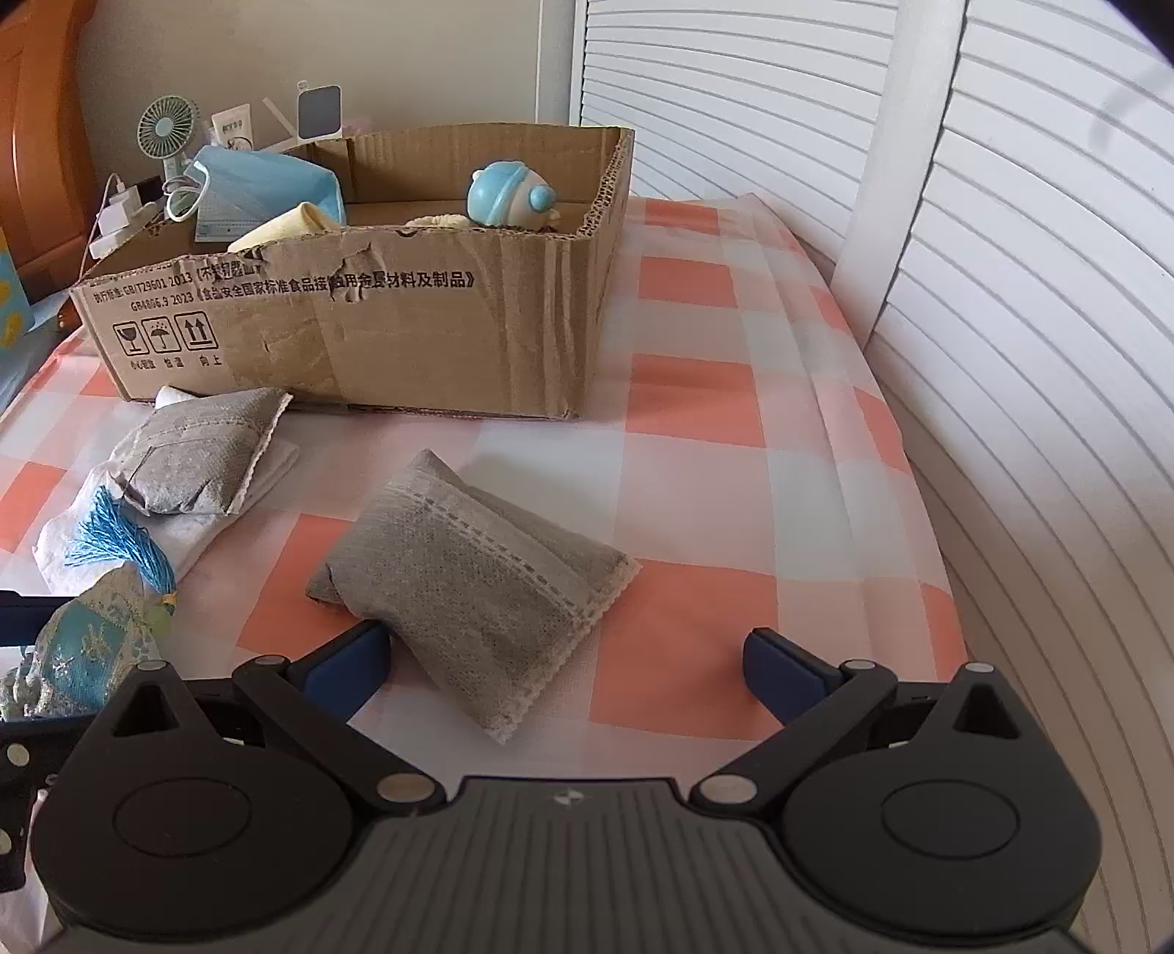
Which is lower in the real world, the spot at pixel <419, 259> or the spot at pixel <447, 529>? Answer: The spot at pixel <447, 529>.
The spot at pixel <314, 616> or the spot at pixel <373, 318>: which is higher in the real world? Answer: The spot at pixel <373, 318>.
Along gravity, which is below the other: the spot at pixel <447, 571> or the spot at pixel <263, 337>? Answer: The spot at pixel <447, 571>.
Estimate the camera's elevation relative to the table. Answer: 0.142 metres.
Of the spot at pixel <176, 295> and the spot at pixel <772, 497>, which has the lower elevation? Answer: The spot at pixel <772, 497>.
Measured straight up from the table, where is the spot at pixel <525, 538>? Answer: 0.019 metres.
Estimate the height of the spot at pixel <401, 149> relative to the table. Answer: 0.058 metres.
